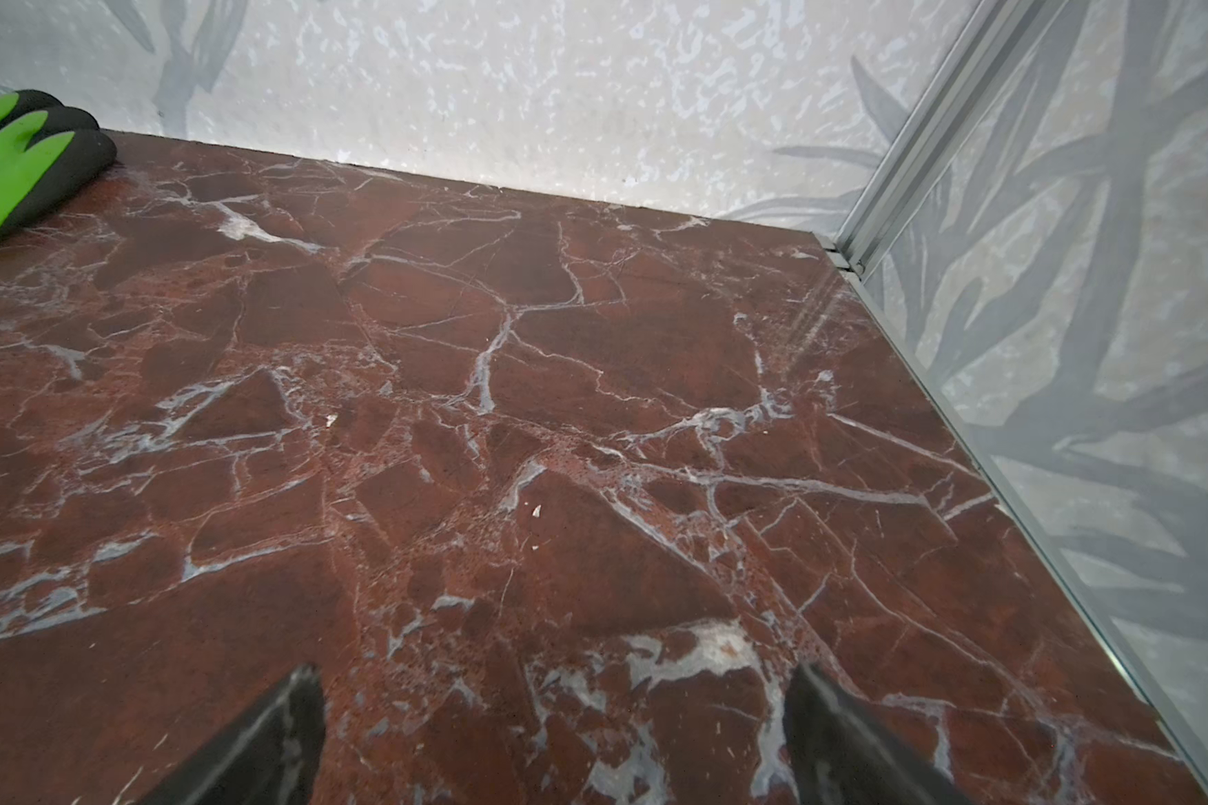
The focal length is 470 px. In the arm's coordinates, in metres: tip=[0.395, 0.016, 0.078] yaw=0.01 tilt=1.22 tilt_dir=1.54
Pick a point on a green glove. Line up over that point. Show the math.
Green glove: pixel (3, 156)
Spot straight below the gripper: (522, 753)
Gap right in the image ≈ -0.322 m
Gap up in the image ≈ 0.258 m
Image right, in the arm's axes = (cos(yaw), sin(yaw)) = (cos(0.01), sin(0.01)) = (1.000, 0.010)
Image up, in the arm's axes = (-sin(yaw), cos(yaw)) = (-0.010, 1.000)
Move = gap right × image right + gap up × image up = -0.322 × (1.000, 0.010) + 0.258 × (-0.010, 1.000) = (-0.325, 0.255) m
Target = tip + move = (0.395, 0.016) + (-0.325, 0.255) = (0.070, 0.271) m
Length of the move = √((-0.325)² + 0.255²) = 0.413 m
Lined up already (within 0.02 m)? 0.413 ≥ 0.02, so no
